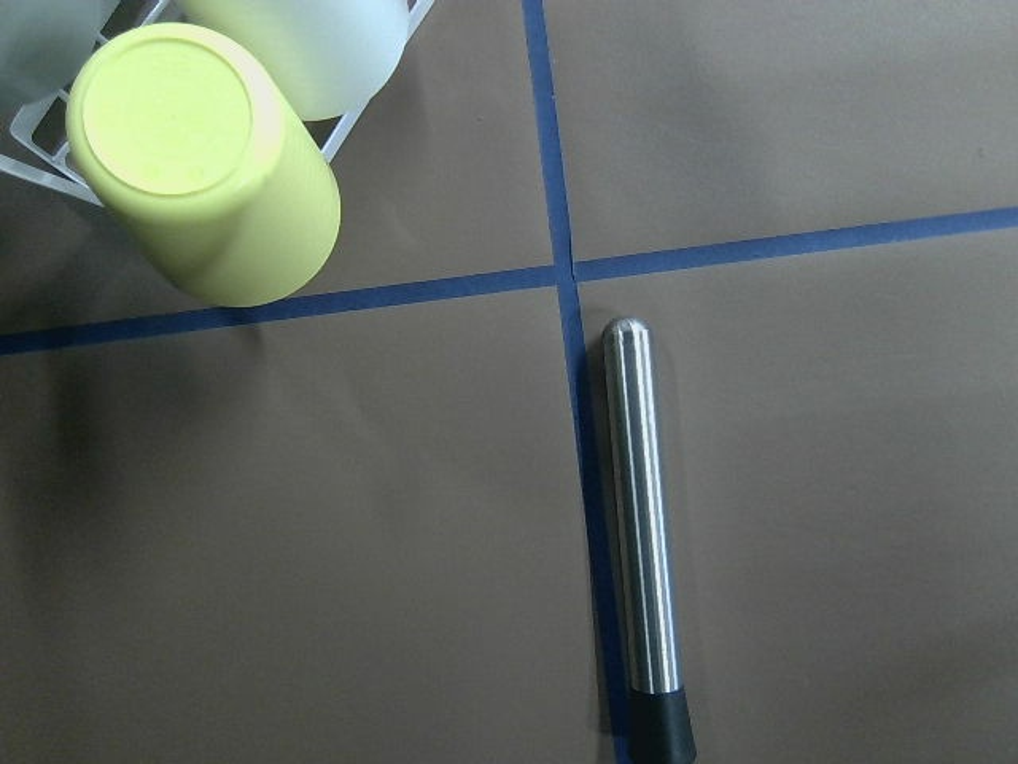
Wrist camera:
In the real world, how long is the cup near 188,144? It's about 95 mm long.
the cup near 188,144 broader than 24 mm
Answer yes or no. yes
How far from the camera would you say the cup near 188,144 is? I'd estimate 199 mm.
